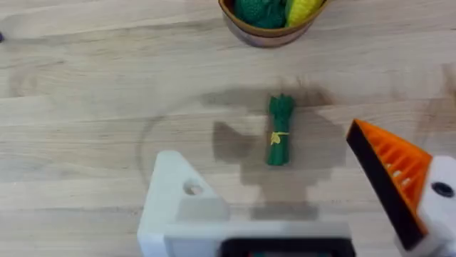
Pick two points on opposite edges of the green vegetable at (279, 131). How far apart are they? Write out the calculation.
Actual size ~ 10.6 cm
Edge pixels: (279, 165), (281, 93)
Size in pixels = sqrt((281 - 279)**2 + (165 - 93)**2) = 72 px
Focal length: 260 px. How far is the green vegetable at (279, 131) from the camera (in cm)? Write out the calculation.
Distance = focal length * actual size / size in pixels = 260 * 10.6 / 72 = 38.3 cm
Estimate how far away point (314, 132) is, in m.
0.382
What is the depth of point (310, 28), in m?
0.394
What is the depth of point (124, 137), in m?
0.408
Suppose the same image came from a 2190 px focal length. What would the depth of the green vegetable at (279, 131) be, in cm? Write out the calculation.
Distance = focal length * actual size / size in pixels = 2190 * 10.6 / 72 = 322.4 cm
